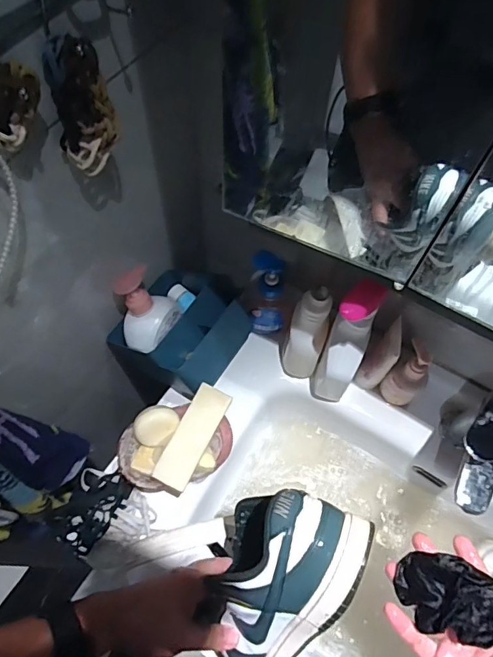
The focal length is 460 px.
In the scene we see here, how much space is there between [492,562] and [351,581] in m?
0.435

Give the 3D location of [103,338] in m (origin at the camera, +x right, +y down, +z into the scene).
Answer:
(-0.222, 0.015, 0.709)

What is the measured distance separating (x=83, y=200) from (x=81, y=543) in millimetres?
436

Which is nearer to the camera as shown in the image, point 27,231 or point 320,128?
point 27,231

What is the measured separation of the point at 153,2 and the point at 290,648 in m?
0.625

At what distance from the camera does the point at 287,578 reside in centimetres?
39.0

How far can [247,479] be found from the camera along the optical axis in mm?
746

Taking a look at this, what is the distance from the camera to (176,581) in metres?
0.449

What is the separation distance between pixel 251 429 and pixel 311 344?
17.6 cm

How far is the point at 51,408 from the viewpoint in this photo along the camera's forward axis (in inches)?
26.47

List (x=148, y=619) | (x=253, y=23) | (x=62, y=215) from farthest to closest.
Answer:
(x=253, y=23), (x=62, y=215), (x=148, y=619)

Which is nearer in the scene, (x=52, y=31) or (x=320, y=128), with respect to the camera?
(x=52, y=31)

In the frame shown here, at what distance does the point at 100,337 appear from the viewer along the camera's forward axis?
70.2 centimetres

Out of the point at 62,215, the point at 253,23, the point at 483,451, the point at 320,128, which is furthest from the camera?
the point at 320,128

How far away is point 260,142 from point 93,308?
1.326 ft

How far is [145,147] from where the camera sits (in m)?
0.557

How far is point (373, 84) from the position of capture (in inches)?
29.22

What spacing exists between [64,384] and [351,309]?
42.9 cm

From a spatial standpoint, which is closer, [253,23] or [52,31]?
[52,31]

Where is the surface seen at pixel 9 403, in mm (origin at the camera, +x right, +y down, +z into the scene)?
(-303, 97, 583)

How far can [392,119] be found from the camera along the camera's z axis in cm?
83.8

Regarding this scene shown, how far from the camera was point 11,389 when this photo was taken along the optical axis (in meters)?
0.572

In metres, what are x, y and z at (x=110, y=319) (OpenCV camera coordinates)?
(-0.207, -0.013, 0.698)
